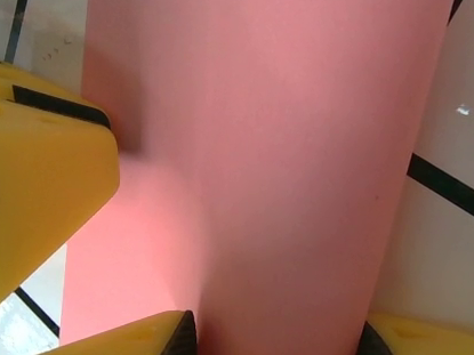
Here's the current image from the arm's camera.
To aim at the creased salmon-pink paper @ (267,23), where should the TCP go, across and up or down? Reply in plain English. Shift it 0.2 cm left and 5.9 cm up.
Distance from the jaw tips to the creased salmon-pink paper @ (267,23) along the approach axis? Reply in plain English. 1.4 cm more.
